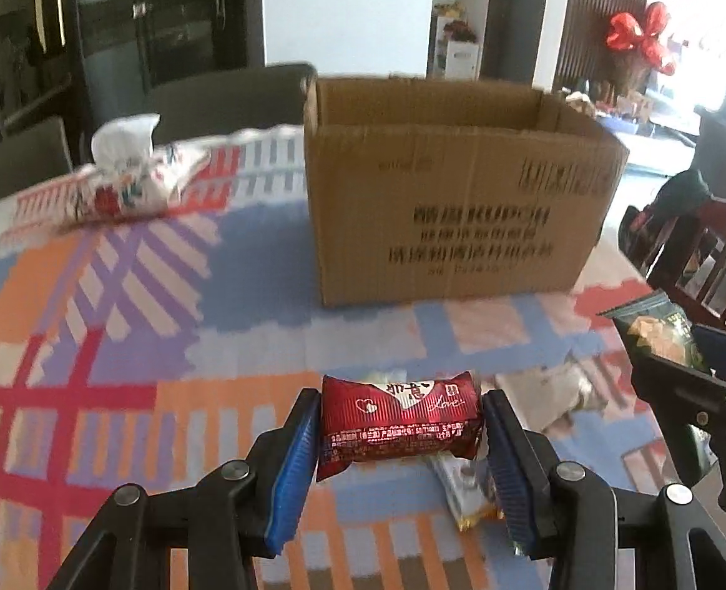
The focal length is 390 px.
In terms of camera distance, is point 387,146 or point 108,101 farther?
point 108,101

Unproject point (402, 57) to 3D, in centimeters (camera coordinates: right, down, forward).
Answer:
(12.6, -88.4, 123.0)

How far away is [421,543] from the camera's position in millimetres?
181

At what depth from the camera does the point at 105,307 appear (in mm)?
317

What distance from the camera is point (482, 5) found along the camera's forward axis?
8.655 feet

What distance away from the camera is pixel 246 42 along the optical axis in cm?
109.5

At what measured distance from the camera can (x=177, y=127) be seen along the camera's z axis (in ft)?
2.074

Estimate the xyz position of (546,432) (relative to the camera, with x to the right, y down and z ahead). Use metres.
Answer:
(0.122, 0.093, 0.224)

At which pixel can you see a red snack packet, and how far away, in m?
(401, 424), 0.105 m

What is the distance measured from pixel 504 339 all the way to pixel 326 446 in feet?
0.723

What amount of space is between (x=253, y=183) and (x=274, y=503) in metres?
0.463

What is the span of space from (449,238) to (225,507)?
235 mm

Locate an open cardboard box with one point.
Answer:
[457, 202]

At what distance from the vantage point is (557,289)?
0.319m

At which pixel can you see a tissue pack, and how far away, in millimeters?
[126,177], 400 millimeters

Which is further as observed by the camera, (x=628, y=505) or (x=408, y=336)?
(x=408, y=336)

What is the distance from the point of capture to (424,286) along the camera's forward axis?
0.301 metres

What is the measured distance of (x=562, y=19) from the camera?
171.3 cm

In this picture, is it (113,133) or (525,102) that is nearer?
(525,102)

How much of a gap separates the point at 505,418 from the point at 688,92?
11.987ft
